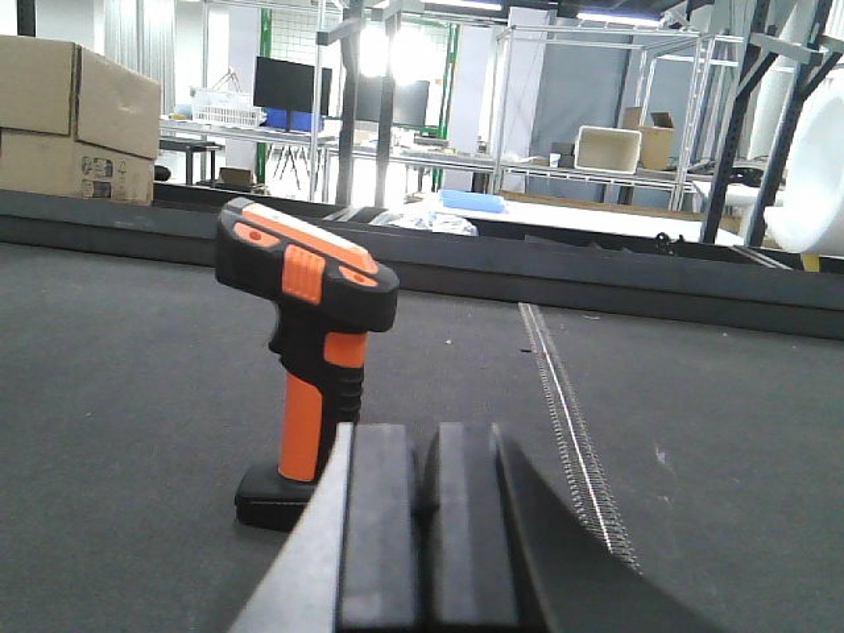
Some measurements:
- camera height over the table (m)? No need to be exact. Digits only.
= 0.24
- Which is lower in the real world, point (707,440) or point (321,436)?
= point (707,440)
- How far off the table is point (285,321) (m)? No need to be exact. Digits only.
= 0.12
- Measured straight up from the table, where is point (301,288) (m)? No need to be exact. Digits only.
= 0.15
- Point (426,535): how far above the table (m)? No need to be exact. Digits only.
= 0.18
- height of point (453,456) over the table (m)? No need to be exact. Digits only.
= 0.19
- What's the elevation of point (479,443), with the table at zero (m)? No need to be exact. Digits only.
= 0.19
